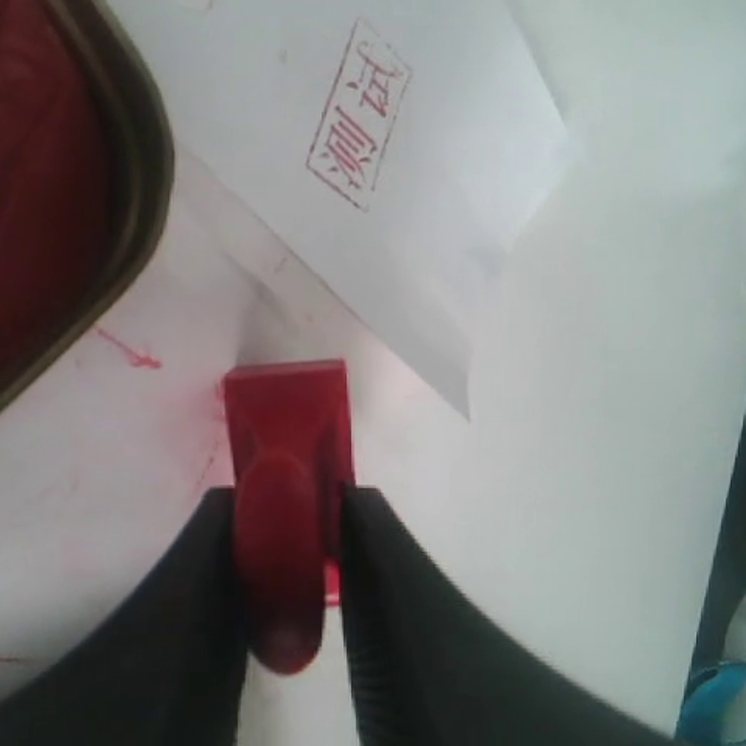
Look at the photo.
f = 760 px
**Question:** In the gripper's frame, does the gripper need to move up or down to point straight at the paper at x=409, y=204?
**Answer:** You'd move up.

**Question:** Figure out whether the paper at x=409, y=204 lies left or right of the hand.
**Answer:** My answer: right.

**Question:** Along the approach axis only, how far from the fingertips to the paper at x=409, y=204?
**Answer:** I'd say 77 mm.

